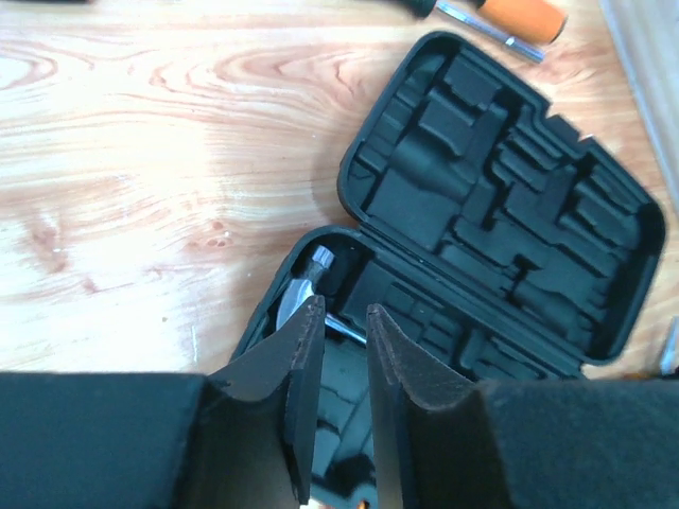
Estimate the distance from the fingertips to the case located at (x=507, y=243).
a) 7 inches
b) 5 inches
a) 7 inches
Determine how far the end effector tips are from the hammer.
a) 5 inches
b) 4 inches
c) 8 inches
d) 3 inches
b) 4 inches
